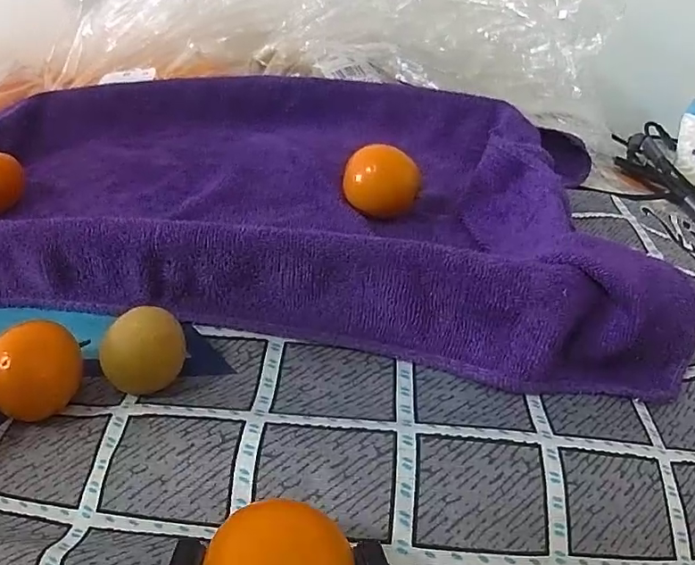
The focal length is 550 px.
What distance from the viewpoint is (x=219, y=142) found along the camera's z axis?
0.326 metres

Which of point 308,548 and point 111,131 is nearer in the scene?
point 308,548

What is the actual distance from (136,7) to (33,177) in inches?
8.12

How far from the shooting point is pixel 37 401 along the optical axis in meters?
0.143

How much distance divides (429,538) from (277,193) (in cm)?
18.3

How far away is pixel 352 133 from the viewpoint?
0.336m

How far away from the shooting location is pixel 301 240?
17.2cm

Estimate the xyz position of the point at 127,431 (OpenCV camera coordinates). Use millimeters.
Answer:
(-65, 42, 148)

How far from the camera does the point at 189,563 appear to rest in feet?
0.294

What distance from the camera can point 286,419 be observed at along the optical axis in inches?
6.13

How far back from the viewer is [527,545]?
0.124 m

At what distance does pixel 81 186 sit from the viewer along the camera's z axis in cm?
28.0

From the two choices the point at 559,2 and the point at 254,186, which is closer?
the point at 254,186

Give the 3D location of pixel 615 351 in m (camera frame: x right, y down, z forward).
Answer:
(0.089, 0.018, 0.167)

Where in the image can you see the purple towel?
(268, 229)

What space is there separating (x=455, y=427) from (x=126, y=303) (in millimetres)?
121

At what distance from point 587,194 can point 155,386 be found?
25.6 cm

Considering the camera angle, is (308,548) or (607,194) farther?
(607,194)
